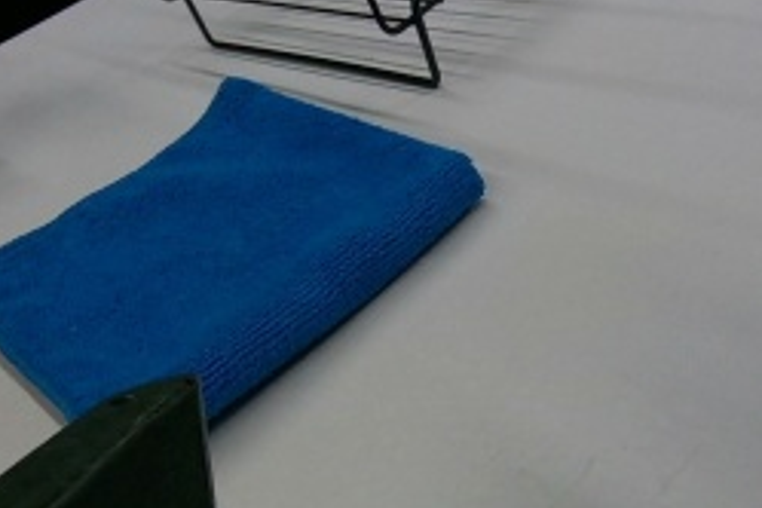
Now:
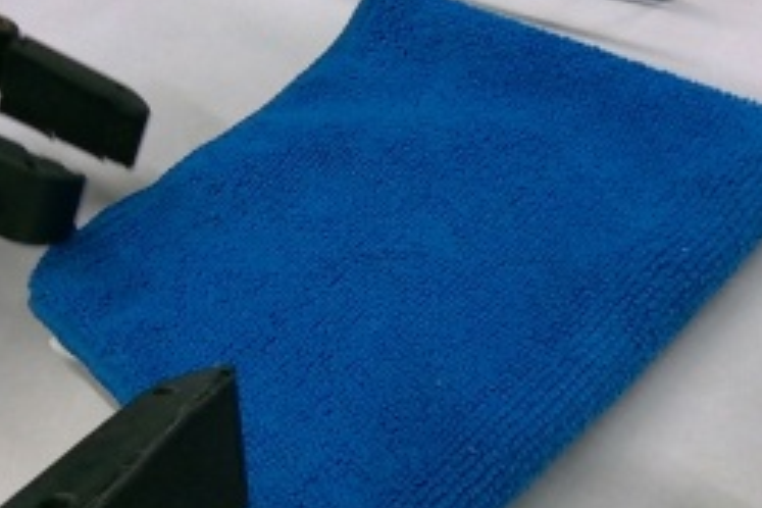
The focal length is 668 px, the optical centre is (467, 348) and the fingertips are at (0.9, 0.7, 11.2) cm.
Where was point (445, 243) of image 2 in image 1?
[237, 245]
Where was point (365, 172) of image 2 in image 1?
[196, 205]
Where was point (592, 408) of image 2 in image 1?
[292, 329]
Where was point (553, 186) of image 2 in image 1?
[312, 206]
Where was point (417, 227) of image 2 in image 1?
[222, 237]
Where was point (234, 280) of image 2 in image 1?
[97, 277]
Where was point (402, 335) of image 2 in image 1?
[195, 300]
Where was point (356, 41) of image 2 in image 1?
[210, 122]
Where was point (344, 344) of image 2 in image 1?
[159, 309]
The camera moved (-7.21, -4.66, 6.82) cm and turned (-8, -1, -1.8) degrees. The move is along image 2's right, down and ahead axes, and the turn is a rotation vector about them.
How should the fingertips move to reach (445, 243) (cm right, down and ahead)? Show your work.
In image 1: (237, 245)
Lens distortion: small
Without the rotation = (237, 245) rotated by (8, 1, 1.8) degrees = (248, 140)
Parallax in x = 248 - 445 = -197 px
Pixels from centre = 248 - 467 = -219 px
Depth = (focal length · move right - pixels from centre · move ahead) / parallax = (668 · (-7.21) - (-219) · 6.82) / (-197) = (-4816.28 - (-1493.58)) / (-197) = -3322.7 / (-197) = 16.9 cm
Right of the camera = (x - centre x) · depth / focal length = (445 - 467) · 16.9 / 668 = -0.6 cm
Down from the camera = (y - centre y) · depth / focal length = (243 - 348) · 16.9 / 668 = -2.7 cm
Offset = (right, down, depth) - fingertips = (-0.6, -2.7, 16.9) - (0.9, 0.7, 11.2) = (-1.5, -3.4, 5.7) cm
Would the fingertips close on that exact spot? no
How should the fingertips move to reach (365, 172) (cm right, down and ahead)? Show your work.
In image 1: (196, 205)
Lens distortion: small
Without the rotation = (196, 205) rotated by (8, 1, 1.8) degrees = (205, 96)
Parallax in x = 205 - 365 = -160 px
Pixels from centre = 205 - 467 = -262 px
Depth = (focal length · move right - pixels from centre · move ahead) / parallax = (668 · (-7.21) - (-262) · 6.82) / (-160) = (-4816.28 - (-1786.84)) / (-160) = -3029.44 / (-160) = 18.9 cm
Right of the camera = (x - centre x) · depth / focal length = (365 - 467) · 18.9 / 668 = -2.9 cm
Down from the camera = (y - centre y) · depth / focal length = (172 - 348) · 18.9 / 668 = -5.0 cm
Offset = (right, down, depth) - fingertips = (-2.9, -5.0, 18.9) - (0.9, 0.7, 11.2) = (-3.8, -5.7, 7.7) cm
Would the fingertips close on that exact spot? no
